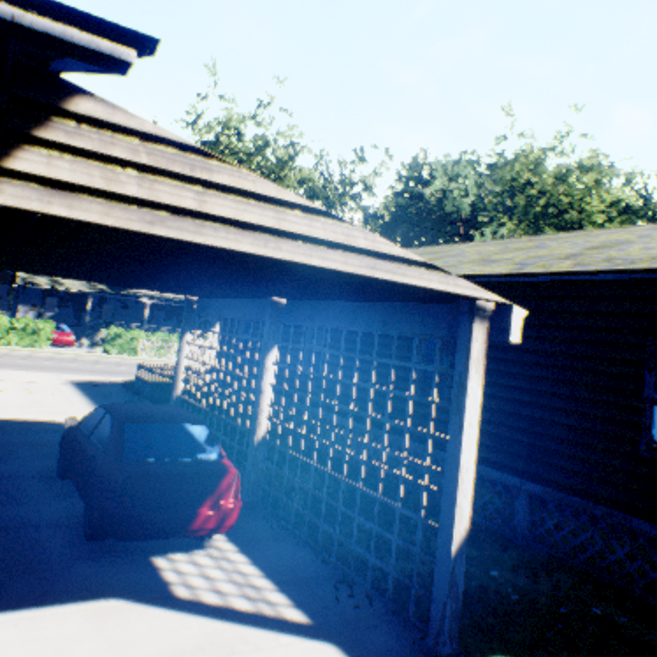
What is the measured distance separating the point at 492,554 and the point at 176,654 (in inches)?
221

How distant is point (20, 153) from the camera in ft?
11.6

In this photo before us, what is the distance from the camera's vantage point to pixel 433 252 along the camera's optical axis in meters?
17.2

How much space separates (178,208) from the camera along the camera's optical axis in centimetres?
409

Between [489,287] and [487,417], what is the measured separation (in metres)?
2.49

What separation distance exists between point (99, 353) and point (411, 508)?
1223 inches

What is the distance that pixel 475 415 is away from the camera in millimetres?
6059

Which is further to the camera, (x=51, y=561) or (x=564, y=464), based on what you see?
(x=564, y=464)

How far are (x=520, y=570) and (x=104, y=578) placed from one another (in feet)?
19.4

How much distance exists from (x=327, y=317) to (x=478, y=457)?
4238 millimetres

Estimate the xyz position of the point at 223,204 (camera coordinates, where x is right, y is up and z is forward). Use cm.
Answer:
(-81, 97, 428)

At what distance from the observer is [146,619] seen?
6.10 metres

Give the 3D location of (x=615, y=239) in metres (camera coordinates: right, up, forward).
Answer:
(5.84, 1.85, 11.37)

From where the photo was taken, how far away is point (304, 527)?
8640mm

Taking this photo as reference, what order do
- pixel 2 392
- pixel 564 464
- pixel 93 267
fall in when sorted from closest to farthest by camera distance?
pixel 93 267 → pixel 564 464 → pixel 2 392

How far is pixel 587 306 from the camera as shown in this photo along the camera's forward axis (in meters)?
9.26

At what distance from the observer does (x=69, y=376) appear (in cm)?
2409

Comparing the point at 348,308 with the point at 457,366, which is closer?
the point at 457,366

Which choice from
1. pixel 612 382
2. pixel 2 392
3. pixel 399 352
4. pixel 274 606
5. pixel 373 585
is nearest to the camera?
pixel 274 606

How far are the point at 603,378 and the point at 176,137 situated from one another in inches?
300

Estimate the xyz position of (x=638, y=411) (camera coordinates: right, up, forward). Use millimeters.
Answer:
(4560, -1183, 8460)

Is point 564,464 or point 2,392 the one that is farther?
point 2,392

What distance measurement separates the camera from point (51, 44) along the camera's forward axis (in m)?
2.59
